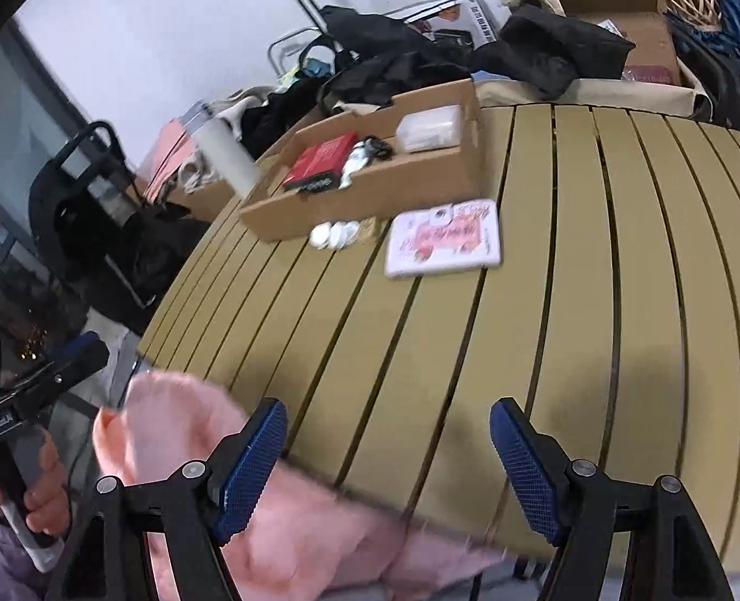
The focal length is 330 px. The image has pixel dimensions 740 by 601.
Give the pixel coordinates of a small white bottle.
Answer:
[353,165]

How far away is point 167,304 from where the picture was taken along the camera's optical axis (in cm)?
54.9

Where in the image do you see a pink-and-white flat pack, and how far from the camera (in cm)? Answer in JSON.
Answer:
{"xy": [446, 241], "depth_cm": 29.3}

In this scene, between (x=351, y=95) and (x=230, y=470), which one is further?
(x=351, y=95)

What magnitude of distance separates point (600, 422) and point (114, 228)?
4.235 ft

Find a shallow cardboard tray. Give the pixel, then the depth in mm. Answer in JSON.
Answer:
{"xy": [372, 200], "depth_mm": 348}

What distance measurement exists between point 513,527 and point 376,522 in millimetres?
92

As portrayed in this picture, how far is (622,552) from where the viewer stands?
4.37 inches

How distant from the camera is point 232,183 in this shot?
1.884 feet

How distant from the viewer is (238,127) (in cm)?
73.3

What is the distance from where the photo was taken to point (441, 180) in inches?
11.85

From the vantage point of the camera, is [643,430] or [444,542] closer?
[643,430]

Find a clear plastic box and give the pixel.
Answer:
(430, 127)

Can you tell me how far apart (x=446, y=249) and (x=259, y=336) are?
224mm

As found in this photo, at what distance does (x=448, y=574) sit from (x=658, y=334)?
0.814 ft

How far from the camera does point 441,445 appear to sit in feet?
0.696

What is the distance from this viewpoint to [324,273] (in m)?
0.370

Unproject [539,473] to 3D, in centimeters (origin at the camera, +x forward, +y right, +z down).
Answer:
(6.9, 4.3, 4.4)

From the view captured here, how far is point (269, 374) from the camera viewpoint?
323mm

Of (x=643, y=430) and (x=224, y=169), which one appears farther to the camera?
(x=224, y=169)

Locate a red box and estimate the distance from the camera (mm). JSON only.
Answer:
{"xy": [318, 160], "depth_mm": 471}

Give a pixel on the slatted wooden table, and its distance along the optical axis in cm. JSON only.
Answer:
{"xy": [584, 325], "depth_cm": 20.8}

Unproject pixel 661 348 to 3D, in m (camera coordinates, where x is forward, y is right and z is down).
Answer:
(0.167, 0.206, 0.032)
